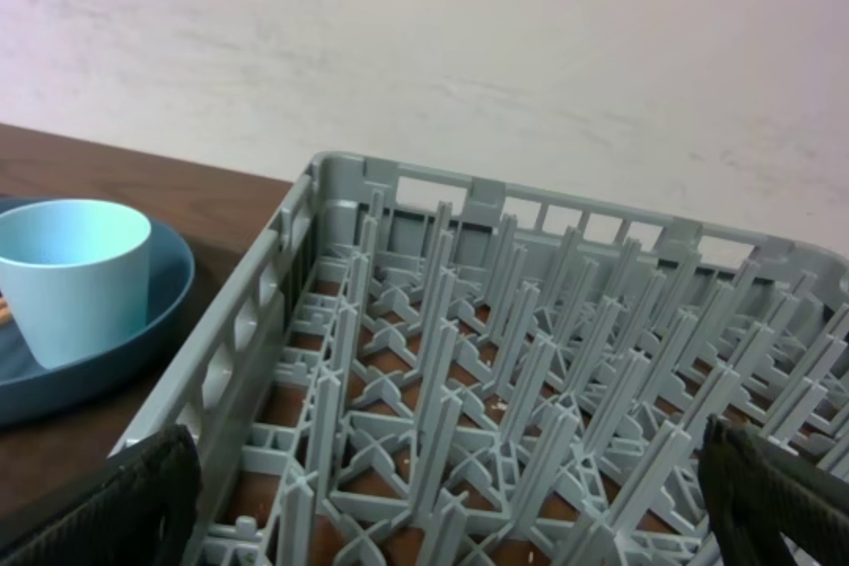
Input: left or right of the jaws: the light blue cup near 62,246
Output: I'd say left.
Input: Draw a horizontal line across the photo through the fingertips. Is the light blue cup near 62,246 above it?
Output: Yes.
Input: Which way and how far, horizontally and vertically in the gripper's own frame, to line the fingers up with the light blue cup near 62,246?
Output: Move the gripper 0.218 m left and 0.032 m down.
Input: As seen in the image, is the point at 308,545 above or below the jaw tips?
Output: In the image, the point at 308,545 is below the jaw tips.
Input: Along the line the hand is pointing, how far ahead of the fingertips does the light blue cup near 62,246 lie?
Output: Still 0.200 m.
